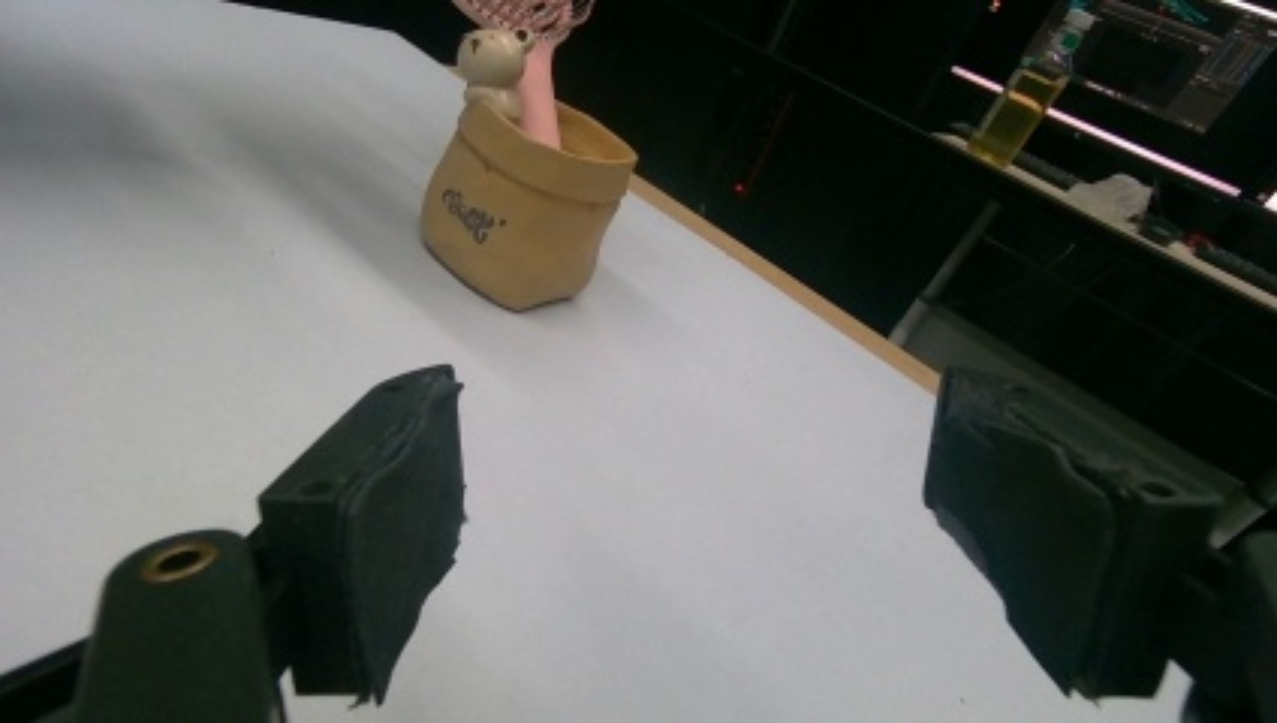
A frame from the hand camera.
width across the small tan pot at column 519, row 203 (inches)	3
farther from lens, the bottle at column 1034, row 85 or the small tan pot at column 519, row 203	bottle
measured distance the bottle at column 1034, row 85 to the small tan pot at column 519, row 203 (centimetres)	114
